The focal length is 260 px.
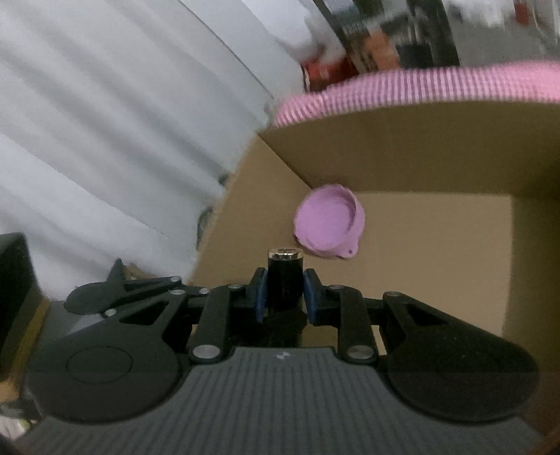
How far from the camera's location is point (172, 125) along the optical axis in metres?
1.00

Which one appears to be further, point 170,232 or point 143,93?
point 170,232

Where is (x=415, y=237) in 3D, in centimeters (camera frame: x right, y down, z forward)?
(11.7, 2.0, 21.5)

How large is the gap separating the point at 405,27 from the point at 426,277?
35.92 inches

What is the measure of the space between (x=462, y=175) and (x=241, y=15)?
122.6 cm

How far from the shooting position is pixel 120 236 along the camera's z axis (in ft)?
2.79

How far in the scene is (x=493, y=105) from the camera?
0.11 m

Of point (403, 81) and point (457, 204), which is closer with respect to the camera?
point (457, 204)

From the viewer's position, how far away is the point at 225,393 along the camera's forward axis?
42 millimetres

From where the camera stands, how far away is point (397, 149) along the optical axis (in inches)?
7.23

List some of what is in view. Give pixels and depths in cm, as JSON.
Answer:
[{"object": "white curtain", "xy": [116, 123], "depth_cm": 82.2}, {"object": "box", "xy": [420, 224], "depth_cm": 21.6}]

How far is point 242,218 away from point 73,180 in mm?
925

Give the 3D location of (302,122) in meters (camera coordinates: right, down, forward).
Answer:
(0.013, -0.075, 0.197)

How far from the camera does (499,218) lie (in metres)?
0.17

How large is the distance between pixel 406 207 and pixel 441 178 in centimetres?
4.9

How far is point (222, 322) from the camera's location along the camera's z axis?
0.07 metres

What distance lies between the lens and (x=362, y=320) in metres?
0.07

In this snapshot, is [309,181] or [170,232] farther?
[170,232]
